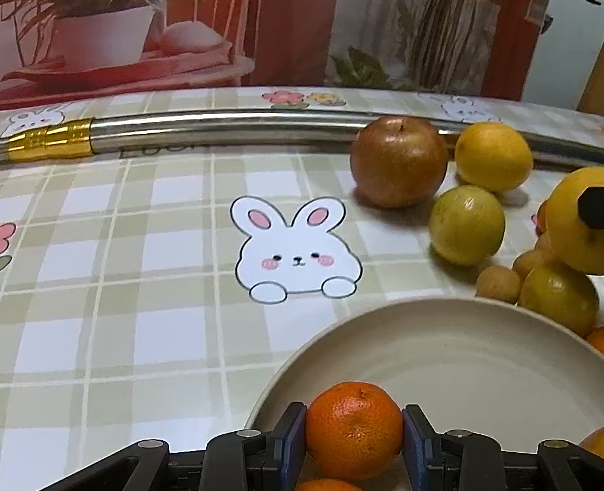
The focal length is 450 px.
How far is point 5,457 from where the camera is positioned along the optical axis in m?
0.15

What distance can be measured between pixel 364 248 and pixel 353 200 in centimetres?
4.9

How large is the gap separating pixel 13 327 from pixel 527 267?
293 millimetres

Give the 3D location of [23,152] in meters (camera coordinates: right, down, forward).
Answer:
(-0.229, -0.083, 0.311)

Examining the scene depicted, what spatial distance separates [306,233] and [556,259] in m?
0.15

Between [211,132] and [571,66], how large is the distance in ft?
3.31

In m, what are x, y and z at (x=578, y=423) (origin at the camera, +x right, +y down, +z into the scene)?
(0.132, 0.083, 0.172)

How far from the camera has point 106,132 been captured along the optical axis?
31.9 cm

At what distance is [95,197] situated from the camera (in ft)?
0.94

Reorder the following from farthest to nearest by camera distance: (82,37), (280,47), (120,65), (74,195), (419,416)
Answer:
(280,47) → (120,65) → (82,37) → (74,195) → (419,416)

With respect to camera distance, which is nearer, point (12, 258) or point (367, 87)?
point (12, 258)

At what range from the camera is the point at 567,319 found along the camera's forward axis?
0.647 ft

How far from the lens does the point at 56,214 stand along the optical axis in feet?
0.89

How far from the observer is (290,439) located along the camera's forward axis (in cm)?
11.2

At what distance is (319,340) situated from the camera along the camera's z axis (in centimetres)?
17.7

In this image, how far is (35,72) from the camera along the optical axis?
52.9 cm

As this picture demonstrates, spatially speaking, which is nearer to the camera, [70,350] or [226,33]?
[70,350]

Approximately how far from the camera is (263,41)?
0.61 metres

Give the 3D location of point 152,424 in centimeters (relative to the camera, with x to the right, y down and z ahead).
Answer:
(-6.5, 7.3, 17.2)

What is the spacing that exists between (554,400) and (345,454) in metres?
0.12

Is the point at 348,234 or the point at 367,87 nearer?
the point at 348,234

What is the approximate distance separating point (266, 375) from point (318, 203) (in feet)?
0.45

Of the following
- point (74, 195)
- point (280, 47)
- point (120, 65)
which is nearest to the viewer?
point (74, 195)
